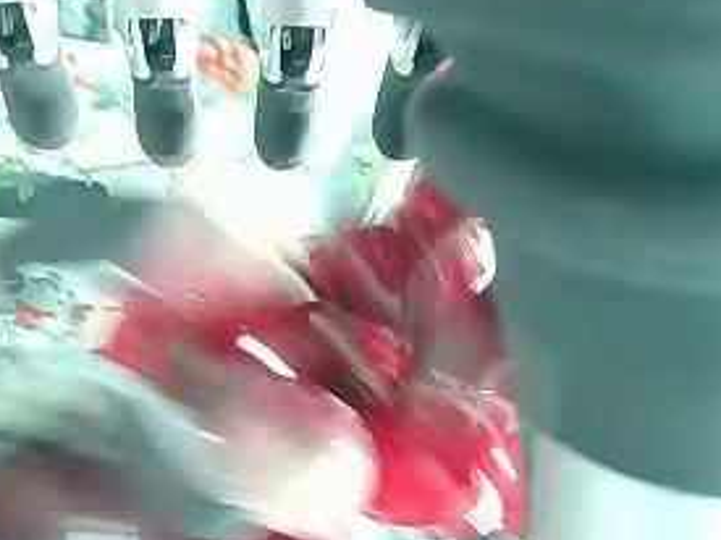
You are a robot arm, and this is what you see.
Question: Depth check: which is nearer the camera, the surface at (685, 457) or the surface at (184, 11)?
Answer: The surface at (685, 457)

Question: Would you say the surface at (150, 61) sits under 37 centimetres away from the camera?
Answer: Yep

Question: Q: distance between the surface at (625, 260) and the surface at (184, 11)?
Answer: 14.1 centimetres

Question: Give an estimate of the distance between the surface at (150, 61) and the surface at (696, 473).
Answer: 14.6 centimetres

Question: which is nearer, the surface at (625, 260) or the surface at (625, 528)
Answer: The surface at (625, 260)

